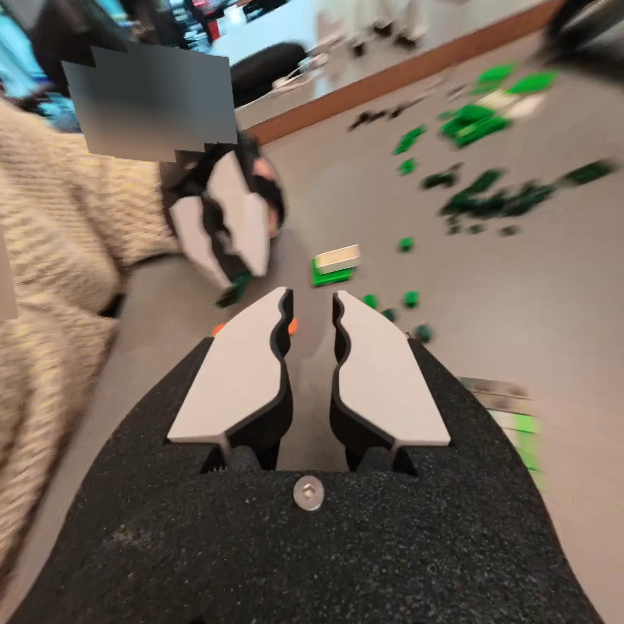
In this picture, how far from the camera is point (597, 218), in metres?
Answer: 0.194 m
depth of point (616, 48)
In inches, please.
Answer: 11.7 in
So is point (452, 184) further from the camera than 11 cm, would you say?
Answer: yes
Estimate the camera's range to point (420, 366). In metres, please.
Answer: 0.083 m
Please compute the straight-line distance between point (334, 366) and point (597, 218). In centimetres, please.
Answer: 22.4 cm
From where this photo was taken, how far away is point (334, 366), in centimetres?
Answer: 19.3 cm
